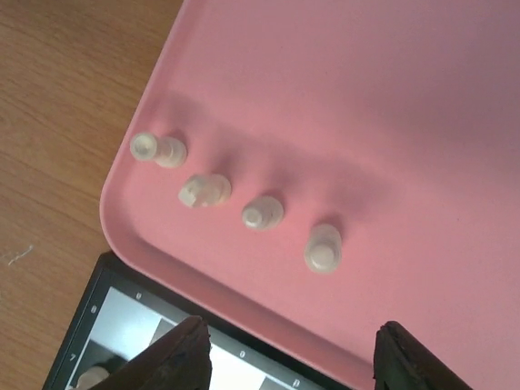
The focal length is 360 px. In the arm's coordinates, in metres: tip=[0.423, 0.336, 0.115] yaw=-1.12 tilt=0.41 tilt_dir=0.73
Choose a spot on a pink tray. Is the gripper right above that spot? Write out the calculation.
Pink tray: at (415, 120)
Spot straight below the gripper: (317, 267)
Gap right in the image ≈ 0.048 m
Gap up in the image ≈ 0.077 m
Image right, in the arm's axes = (cos(yaw), sin(yaw)) = (cos(-1.12), sin(-1.12)) = (0.436, -0.900)
Image up, in the arm's axes = (-sin(yaw), cos(yaw)) = (0.900, 0.436)
Move = gap right * image right + gap up * image up = 0.048 * (0.436, -0.900) + 0.077 * (0.900, 0.436) = (0.090, -0.010) m
Goal = tip + move = (0.423, 0.336) + (0.090, -0.010) = (0.513, 0.326) m
Distance to move = sqrt(0.090^2 + (-0.010)^2) = 0.091 m
Lined up (within 0.02 m)? 0.091 >= 0.02, so no
